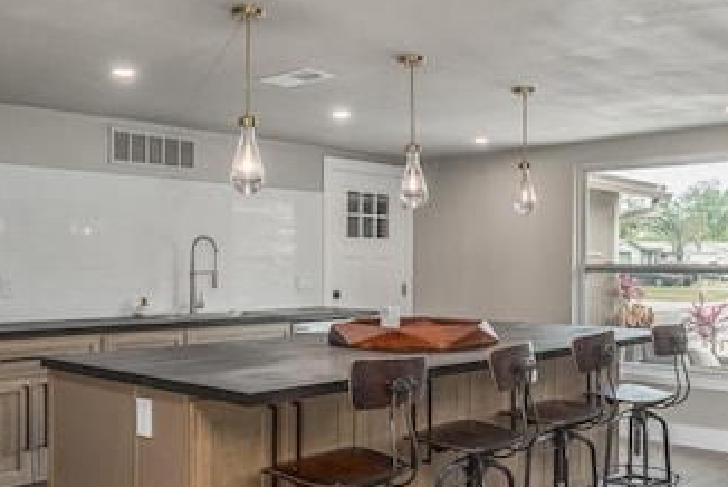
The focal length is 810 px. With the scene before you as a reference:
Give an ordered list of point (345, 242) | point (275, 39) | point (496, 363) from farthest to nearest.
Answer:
1. point (345, 242)
2. point (275, 39)
3. point (496, 363)

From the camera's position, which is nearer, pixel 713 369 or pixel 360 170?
pixel 713 369

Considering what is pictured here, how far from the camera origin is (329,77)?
431cm

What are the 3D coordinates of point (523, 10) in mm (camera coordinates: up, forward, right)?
(912, 3167, 627)

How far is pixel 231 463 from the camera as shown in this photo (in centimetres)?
272

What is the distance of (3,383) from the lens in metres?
4.53

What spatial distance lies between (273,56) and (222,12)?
0.69 m

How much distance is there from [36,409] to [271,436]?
238cm

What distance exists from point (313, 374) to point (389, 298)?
4.87 metres

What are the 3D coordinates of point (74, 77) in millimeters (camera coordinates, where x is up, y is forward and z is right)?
(890, 4399, -1548)

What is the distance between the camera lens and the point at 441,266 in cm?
759

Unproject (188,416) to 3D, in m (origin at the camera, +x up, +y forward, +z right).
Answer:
(-0.56, 2.60, -0.56)

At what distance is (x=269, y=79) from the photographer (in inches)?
172

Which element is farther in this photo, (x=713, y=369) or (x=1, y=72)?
(x=713, y=369)

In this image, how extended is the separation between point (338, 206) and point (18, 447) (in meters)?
3.38

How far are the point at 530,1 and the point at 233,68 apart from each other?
1.70 metres

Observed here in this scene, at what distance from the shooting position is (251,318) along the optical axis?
5.64 metres

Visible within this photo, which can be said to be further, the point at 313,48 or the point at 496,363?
the point at 313,48

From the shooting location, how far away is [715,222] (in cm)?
590

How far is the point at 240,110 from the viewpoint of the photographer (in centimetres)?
528

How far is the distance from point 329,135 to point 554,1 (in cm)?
335

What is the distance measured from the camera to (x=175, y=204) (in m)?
5.95

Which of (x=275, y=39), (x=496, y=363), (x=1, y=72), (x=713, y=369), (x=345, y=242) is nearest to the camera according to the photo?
(x=496, y=363)
